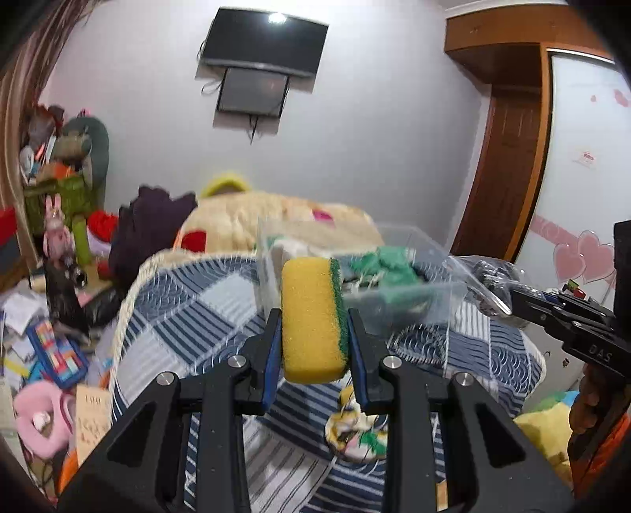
Operator: With the gripper at the image centre, which of its sides is more likely to bump the blue-and-white cloth located at (193, 314), right or left? Answer in JSON.
Robot: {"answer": "left"}
Operator: If an object at the centre and the blue-and-white cloth located at (193, 314) were listed from left to right, would the blue-and-white cloth located at (193, 314) be listed before or after the centre object? Answer in JSON.
Robot: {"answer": "before"}
